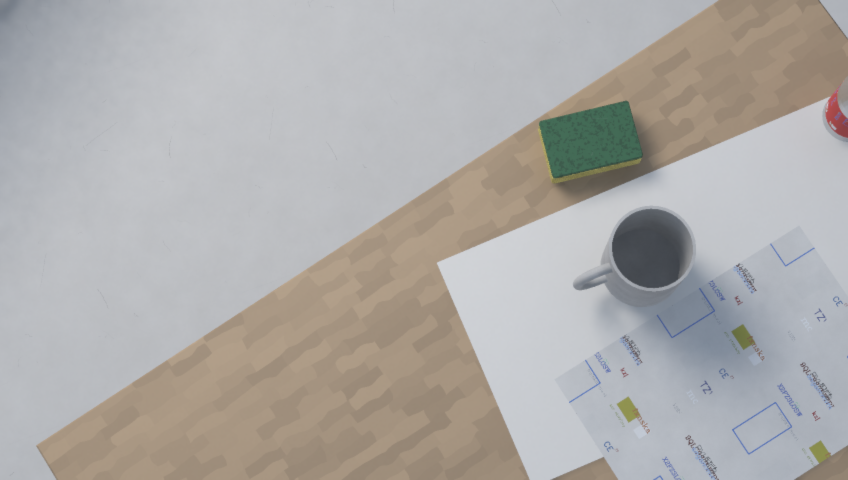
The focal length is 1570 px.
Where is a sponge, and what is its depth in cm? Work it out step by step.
Position in the image: (590, 142)
Endpoints: (544, 152), (636, 131)
Apparent size = √((636 - 544)² + (152 - 131)²) = 94 px
True size ≈ 9.6 cm
Depth = focal length · true size / apparent size = 1570 · 9.6 / 94 = 160.3 cm
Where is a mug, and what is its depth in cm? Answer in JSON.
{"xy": [644, 257], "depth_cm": 160.1}
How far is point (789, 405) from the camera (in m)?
1.573
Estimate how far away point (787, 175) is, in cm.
161.5
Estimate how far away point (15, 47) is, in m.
2.375
